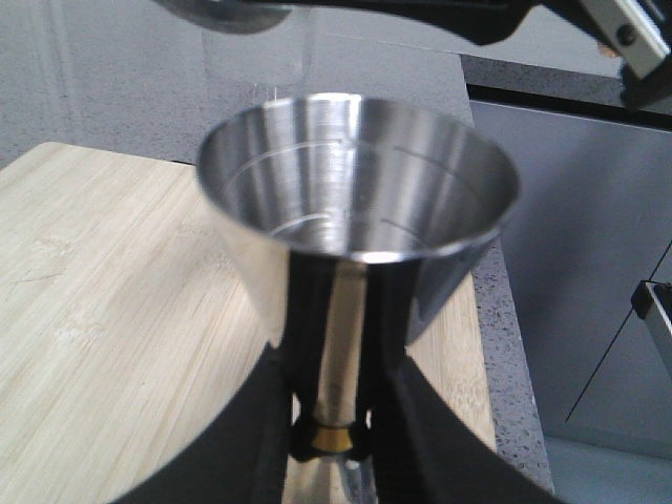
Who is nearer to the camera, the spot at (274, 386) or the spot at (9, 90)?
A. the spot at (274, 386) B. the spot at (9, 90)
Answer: A
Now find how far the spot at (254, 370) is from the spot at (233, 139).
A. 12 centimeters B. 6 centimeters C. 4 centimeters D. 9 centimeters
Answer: C
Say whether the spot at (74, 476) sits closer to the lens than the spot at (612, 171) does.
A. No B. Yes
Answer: B
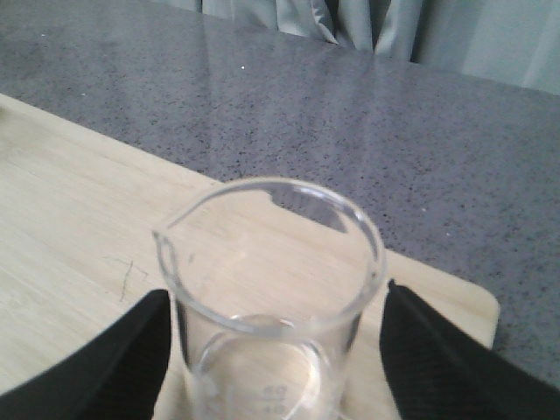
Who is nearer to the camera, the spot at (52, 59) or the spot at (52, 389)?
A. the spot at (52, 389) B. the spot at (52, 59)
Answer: A
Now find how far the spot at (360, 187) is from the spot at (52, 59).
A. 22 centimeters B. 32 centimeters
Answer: B
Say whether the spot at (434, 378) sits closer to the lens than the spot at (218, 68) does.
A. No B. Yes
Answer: B
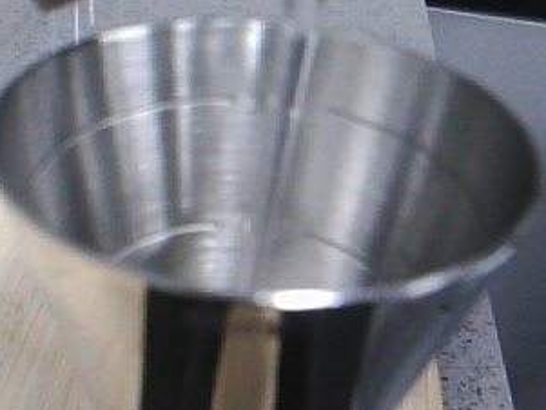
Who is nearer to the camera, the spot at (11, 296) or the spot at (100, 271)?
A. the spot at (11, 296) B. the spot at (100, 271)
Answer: B
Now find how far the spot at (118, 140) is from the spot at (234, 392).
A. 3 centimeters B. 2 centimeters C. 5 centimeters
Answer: C
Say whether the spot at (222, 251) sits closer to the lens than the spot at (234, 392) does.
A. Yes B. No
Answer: B
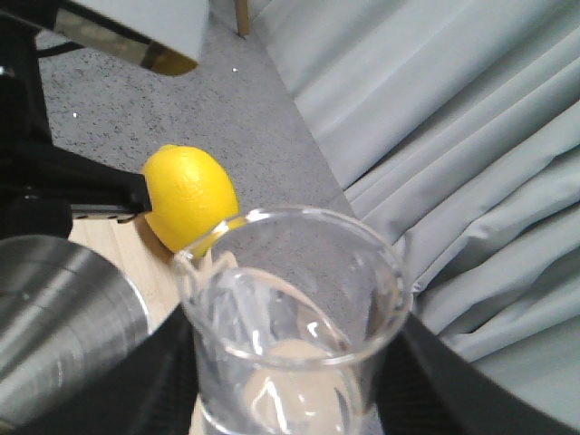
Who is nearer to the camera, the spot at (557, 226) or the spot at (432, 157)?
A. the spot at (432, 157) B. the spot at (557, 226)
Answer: B
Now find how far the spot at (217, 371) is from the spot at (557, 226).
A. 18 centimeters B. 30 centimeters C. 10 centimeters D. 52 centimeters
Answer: D
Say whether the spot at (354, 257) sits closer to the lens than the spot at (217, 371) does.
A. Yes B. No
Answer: B
